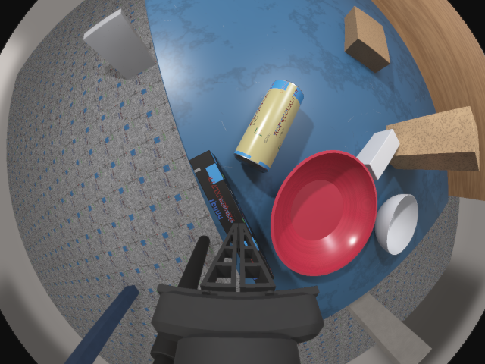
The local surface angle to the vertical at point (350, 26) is 0 deg.
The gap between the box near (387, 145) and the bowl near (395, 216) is 71 mm.
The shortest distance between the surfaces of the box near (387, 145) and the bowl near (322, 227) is 6 mm.
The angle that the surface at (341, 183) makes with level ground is 39 deg.
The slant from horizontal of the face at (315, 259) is 48 deg.
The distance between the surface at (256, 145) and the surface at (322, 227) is 188 mm.
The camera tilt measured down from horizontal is 85 deg.
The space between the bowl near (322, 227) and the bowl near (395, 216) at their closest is 33 mm.
